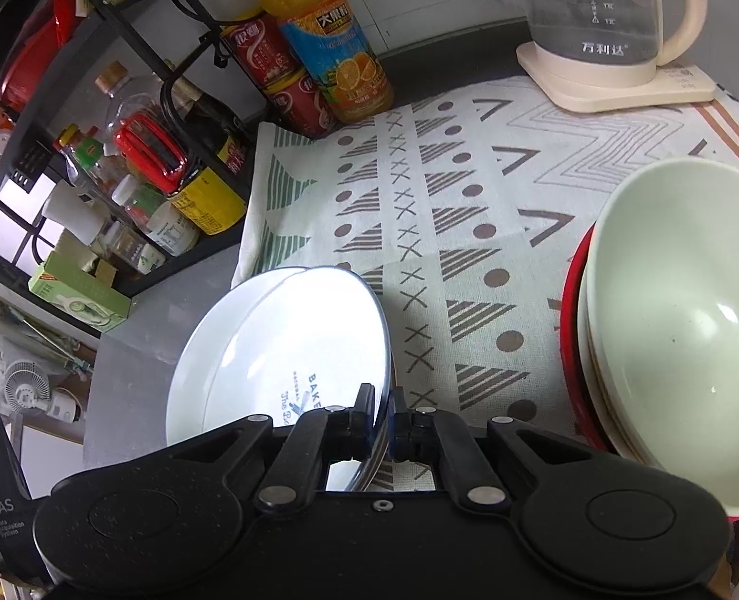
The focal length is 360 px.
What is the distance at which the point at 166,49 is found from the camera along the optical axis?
32.6 centimetres

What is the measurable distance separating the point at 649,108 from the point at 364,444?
0.393 metres

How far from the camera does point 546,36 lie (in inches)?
9.49

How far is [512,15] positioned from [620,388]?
48.3 cm

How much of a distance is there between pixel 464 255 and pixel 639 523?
0.228m

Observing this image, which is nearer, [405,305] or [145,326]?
[405,305]

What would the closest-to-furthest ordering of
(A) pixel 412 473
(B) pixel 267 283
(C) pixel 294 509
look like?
1. (C) pixel 294 509
2. (A) pixel 412 473
3. (B) pixel 267 283

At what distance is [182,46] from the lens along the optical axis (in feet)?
1.069

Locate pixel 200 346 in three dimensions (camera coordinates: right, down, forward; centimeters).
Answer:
(-11.7, 3.2, 22.6)

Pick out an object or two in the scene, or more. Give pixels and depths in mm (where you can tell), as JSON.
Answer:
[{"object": "white blue-rimmed printed plate", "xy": [287, 356]}, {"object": "patterned white cloth", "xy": [468, 222], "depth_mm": 267}]

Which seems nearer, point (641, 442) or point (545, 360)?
point (641, 442)

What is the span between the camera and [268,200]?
13.76 inches

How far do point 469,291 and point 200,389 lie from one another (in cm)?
19.8

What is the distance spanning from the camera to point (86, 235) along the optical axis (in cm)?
37.7

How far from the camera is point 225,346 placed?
9.02 inches

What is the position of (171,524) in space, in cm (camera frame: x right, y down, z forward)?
(-3.3, 3.6, 4.3)

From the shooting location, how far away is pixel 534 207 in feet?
0.810

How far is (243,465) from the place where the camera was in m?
0.068
